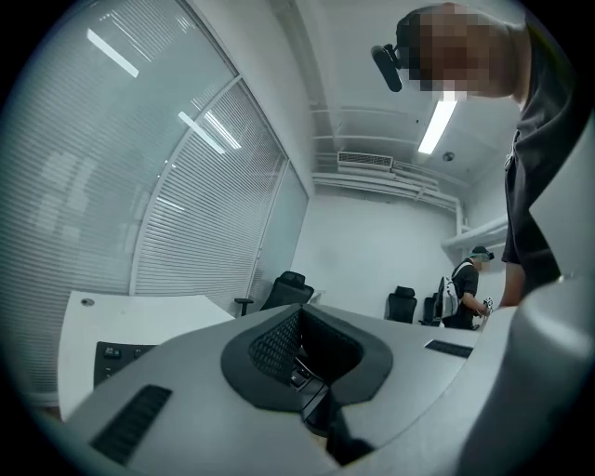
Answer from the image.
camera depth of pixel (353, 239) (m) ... 2.273
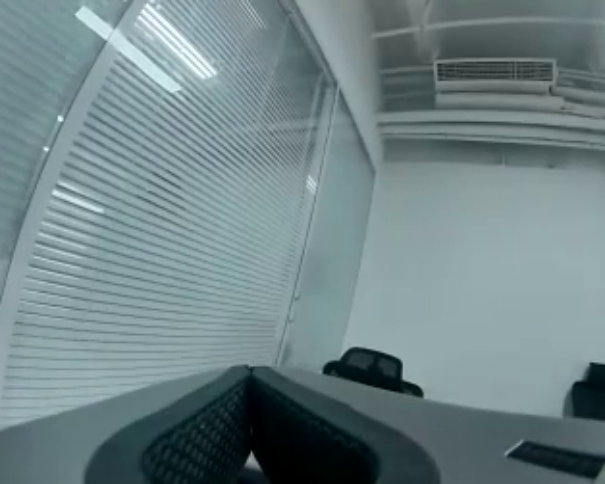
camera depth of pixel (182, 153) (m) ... 0.632
